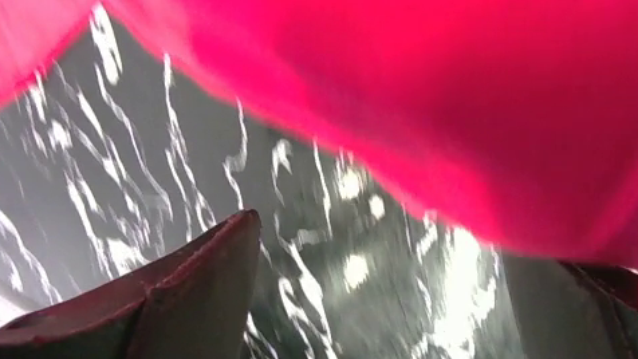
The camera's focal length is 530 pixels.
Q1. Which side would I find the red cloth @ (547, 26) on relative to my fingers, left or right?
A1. The red cloth @ (547, 26)? right.

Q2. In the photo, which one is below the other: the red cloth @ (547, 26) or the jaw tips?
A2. In the photo, the jaw tips are below the red cloth @ (547, 26).

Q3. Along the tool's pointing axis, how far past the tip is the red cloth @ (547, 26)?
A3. I'd say 0.7cm.

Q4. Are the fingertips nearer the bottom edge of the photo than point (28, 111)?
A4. Yes.

